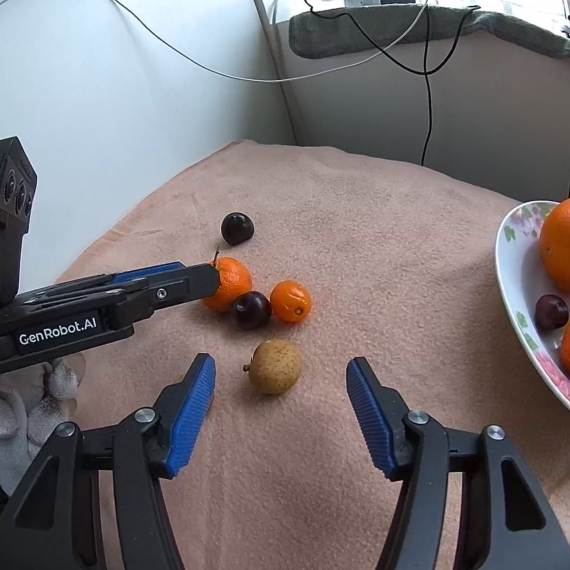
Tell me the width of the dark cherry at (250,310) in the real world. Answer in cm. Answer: Around 2.4 cm across.
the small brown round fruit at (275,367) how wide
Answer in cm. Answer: Close to 2.6 cm.
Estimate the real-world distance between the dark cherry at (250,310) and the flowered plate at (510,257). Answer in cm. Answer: roughly 16.6 cm
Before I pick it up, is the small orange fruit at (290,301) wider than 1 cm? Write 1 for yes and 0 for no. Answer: 1
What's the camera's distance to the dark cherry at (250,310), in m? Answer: Somewhere near 0.169 m.
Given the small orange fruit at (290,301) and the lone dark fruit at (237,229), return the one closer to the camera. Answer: The small orange fruit is in front.
